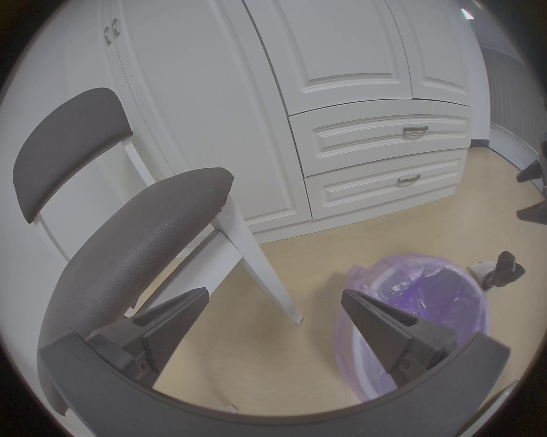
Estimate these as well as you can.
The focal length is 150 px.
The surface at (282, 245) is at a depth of 61.2 centimeters.
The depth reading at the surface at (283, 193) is 48.4 centimeters.
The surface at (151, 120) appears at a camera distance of 31.5 centimeters.
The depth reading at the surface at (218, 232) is 13.8 centimeters.
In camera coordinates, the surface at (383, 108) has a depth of 28.7 centimeters.
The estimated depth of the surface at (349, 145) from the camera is 37.0 centimeters.
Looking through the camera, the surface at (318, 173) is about 43.4 centimeters away.
